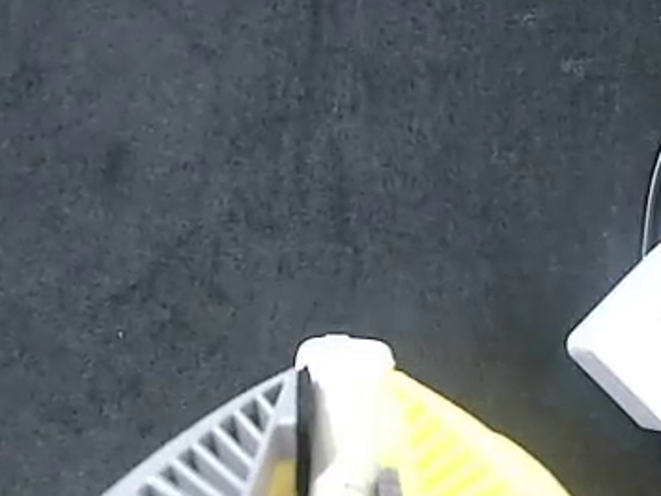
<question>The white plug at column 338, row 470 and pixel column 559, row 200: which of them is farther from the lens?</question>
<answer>pixel column 559, row 200</answer>
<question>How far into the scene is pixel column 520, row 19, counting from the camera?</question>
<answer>22.9cm</answer>
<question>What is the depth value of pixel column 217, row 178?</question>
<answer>22.9cm</answer>
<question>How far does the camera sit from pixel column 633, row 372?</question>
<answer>18.0cm</answer>
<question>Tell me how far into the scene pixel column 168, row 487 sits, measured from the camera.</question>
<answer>10.1cm</answer>
